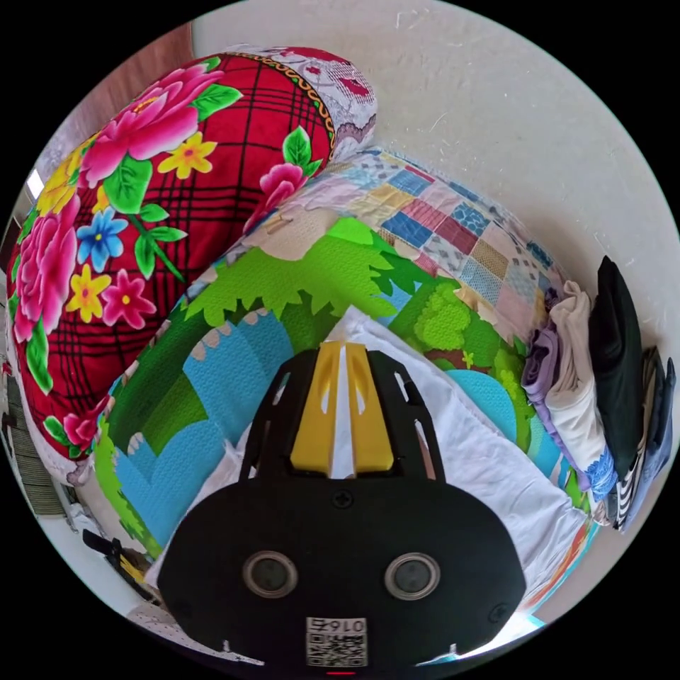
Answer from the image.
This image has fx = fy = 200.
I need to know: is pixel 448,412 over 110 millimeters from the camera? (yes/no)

Yes

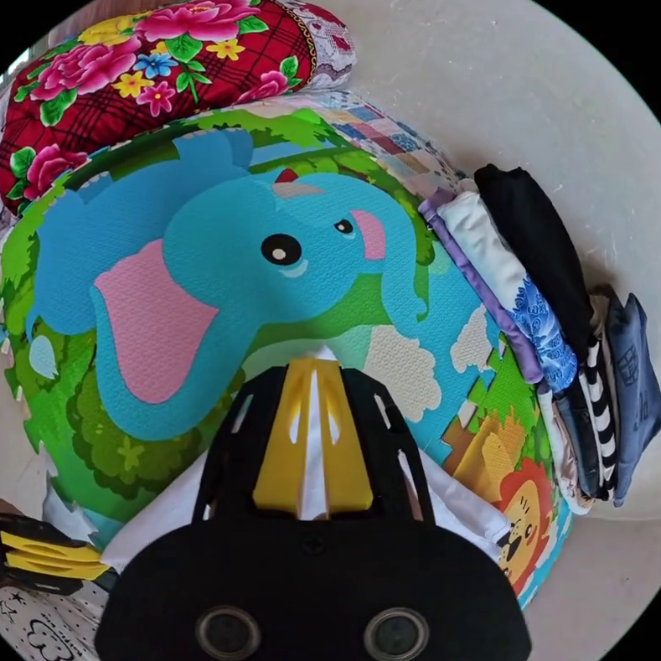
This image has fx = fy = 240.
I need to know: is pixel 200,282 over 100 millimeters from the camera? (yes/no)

Yes

